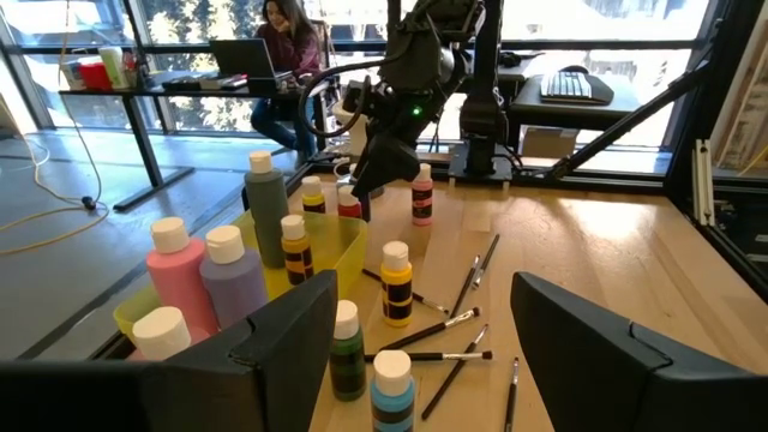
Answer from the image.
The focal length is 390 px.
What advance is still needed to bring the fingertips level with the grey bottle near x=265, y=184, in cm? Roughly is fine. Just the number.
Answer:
38
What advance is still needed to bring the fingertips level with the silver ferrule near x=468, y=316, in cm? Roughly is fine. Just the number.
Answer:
30
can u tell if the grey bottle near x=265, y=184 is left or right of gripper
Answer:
left
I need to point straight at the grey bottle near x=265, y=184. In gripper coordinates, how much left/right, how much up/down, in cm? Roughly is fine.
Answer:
17 left and 7 down
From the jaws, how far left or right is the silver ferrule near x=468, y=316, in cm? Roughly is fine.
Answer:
8 right
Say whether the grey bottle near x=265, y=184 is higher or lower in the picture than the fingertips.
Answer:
higher
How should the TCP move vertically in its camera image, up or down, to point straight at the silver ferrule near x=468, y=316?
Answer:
down
